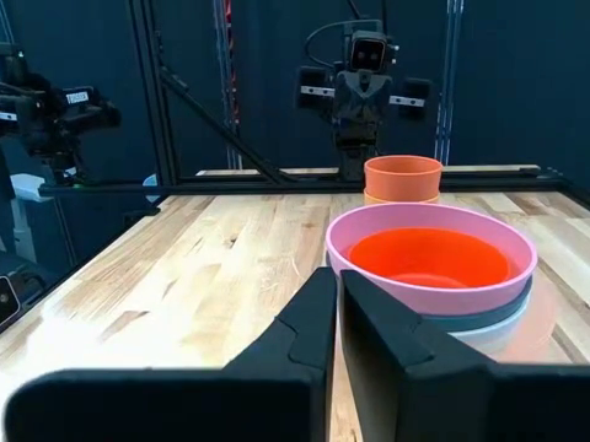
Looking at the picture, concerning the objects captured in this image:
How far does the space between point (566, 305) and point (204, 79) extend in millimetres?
1603

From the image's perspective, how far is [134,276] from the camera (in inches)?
19.38

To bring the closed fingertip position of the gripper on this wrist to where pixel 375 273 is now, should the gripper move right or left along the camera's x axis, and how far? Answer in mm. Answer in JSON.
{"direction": "right", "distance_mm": 60}

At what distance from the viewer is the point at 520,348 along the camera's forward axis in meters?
0.338

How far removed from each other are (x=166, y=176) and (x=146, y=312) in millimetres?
437

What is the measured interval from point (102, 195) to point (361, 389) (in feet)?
2.755

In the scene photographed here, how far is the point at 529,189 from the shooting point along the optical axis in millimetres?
734

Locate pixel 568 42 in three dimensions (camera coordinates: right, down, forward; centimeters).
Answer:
(94.4, -61.7, 135.7)

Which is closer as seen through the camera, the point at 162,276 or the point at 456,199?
the point at 162,276

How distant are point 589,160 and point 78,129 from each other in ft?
5.551

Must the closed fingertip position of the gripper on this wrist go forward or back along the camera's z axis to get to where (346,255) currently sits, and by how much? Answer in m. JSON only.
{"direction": "forward", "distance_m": 0.222}

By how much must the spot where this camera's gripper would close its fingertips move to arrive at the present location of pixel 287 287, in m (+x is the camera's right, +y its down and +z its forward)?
(-0.021, 0.056, 0.342)

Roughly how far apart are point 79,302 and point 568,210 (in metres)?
0.707

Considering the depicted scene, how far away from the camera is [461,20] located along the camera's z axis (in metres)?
1.426

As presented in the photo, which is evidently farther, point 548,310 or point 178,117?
point 178,117

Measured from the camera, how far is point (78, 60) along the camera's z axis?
1.533m

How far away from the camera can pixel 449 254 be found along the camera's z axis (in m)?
0.348

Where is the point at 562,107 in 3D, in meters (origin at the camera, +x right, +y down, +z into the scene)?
(0.979, -0.417, 1.442)

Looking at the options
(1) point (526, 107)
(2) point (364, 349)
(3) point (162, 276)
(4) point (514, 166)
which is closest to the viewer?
(2) point (364, 349)

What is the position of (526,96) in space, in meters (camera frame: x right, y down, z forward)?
(0.858, -0.462, 1.461)

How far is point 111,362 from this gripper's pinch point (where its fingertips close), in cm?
31.3

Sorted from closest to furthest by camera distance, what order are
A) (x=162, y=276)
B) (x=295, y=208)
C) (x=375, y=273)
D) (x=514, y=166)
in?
(x=375, y=273), (x=162, y=276), (x=295, y=208), (x=514, y=166)

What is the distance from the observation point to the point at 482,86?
1491 mm

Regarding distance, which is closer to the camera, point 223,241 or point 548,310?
point 548,310

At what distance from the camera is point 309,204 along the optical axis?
2.345 ft

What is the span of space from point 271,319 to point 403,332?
0.337m

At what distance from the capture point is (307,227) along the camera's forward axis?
0.615 metres
